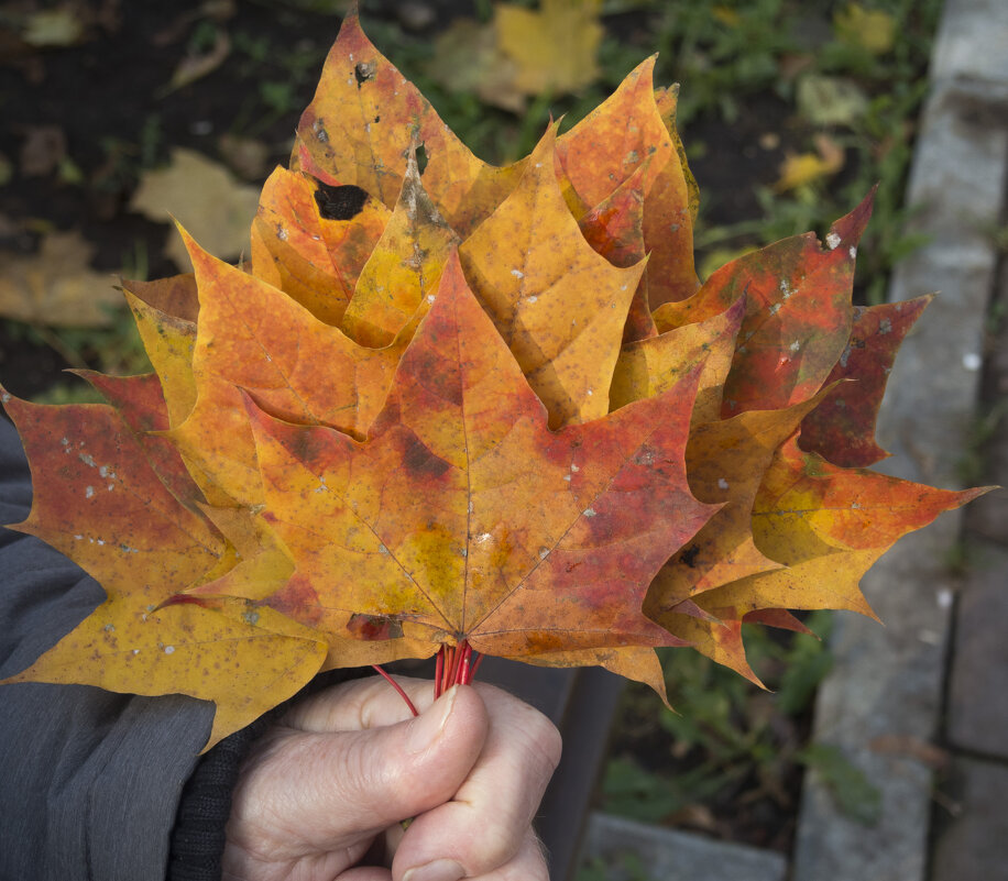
The fallen leaf on ground seen at (198, 204) is less than 50cm from camera, true? Answer yes or no. no
The maple leaf seen at (481, 504) is less than 22cm from camera, true? Answer yes or no. no
The spot at (496, 50) is less than 210cm from camera, true? Answer yes or no. yes
The spot at (316, 471) is less than 60cm from camera, true? Answer yes or no. yes
The spot at (711, 147) is less than 60cm from camera, true? Answer yes or no. no
